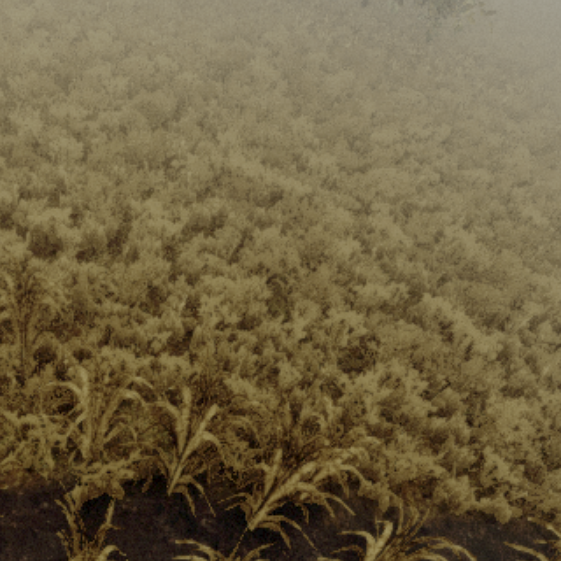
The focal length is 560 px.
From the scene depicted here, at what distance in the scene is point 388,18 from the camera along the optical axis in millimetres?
20621

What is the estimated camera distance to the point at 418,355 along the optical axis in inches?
285

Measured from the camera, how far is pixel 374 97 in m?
14.1

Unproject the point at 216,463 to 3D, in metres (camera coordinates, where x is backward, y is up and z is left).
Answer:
(-5.26, -1.73, 0.63)

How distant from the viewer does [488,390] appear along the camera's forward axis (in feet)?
24.5

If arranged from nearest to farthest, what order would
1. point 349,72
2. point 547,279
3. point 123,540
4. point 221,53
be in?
point 123,540
point 547,279
point 221,53
point 349,72

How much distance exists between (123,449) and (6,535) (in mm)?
1285

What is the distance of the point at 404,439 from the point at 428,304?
2605mm

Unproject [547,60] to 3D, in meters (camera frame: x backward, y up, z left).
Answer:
(-23.55, 8.63, -10.25)

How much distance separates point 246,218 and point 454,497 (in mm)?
5035

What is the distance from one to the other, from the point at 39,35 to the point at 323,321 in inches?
348

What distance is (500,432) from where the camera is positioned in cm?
656

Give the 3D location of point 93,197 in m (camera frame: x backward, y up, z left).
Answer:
(-7.74, 1.19, 2.69)

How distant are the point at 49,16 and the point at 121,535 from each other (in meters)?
11.5

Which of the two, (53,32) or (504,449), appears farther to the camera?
(53,32)

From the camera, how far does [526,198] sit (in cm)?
1270

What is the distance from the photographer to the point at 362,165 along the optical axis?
435 inches

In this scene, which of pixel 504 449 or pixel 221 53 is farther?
pixel 221 53

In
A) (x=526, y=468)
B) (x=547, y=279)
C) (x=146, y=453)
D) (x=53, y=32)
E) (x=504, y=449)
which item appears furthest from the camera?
(x=53, y=32)

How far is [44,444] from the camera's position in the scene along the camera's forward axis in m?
4.73

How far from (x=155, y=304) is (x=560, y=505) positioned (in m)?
4.97

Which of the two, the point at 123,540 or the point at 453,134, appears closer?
the point at 123,540

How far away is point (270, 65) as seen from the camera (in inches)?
539
